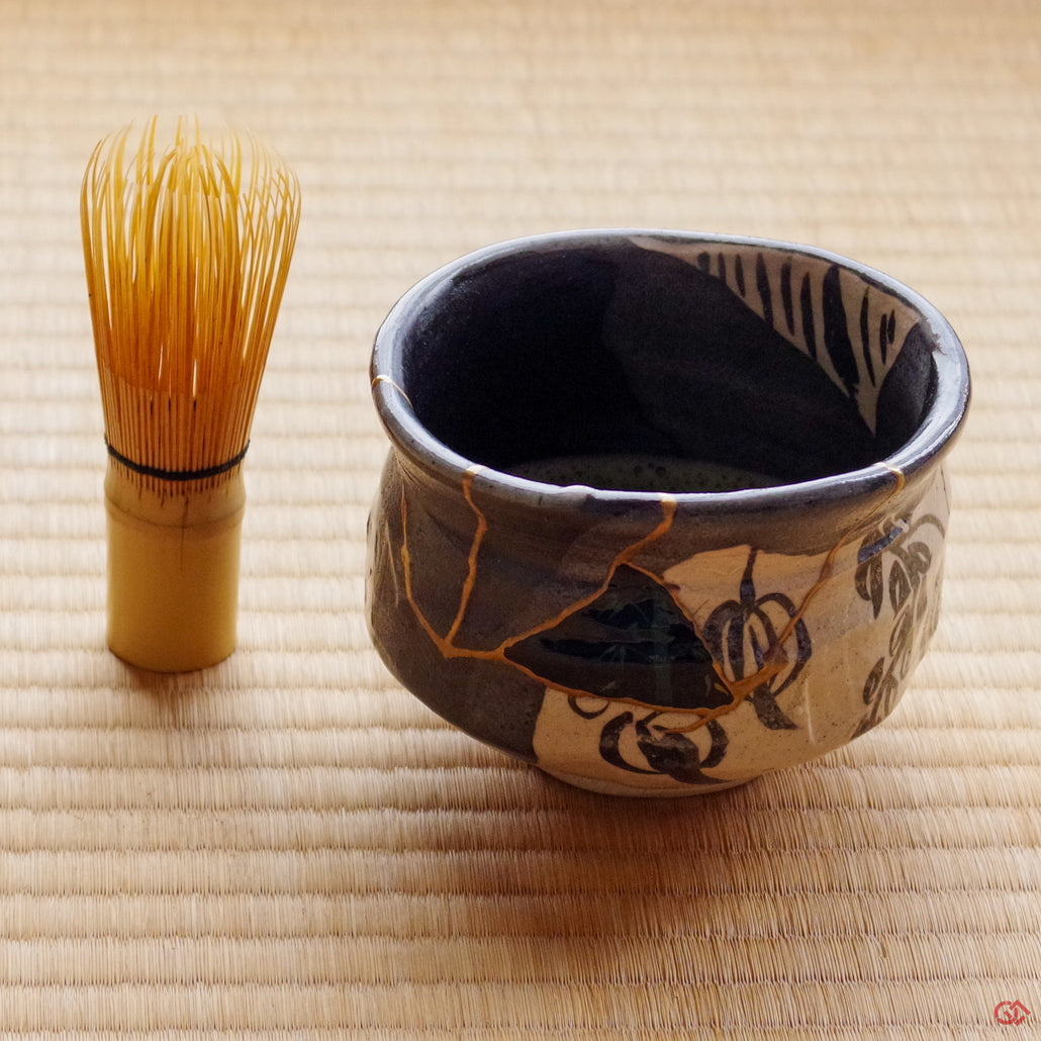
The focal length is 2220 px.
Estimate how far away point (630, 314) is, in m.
0.53
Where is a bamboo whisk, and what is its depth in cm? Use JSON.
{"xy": [180, 370], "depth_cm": 48.4}
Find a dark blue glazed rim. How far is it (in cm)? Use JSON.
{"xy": [707, 503], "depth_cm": 41.4}
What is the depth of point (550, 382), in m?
0.54
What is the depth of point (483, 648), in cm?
44.6
